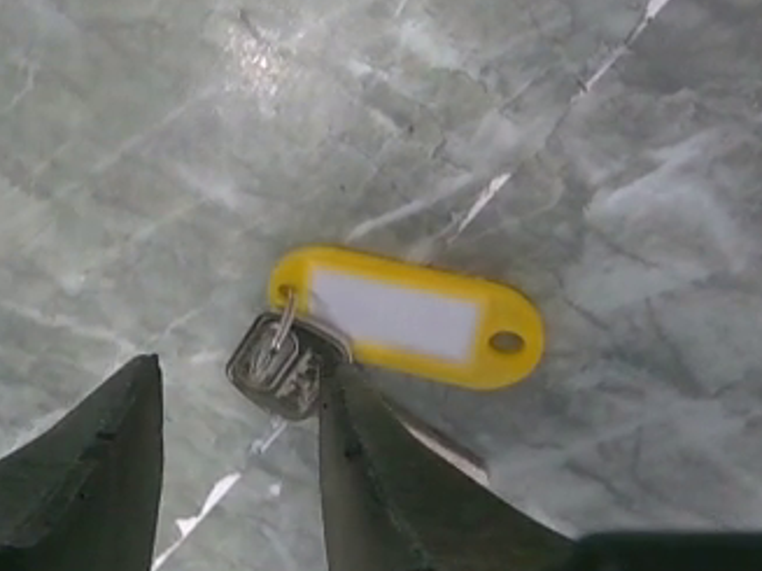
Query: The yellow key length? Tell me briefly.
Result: It's 49 mm long.
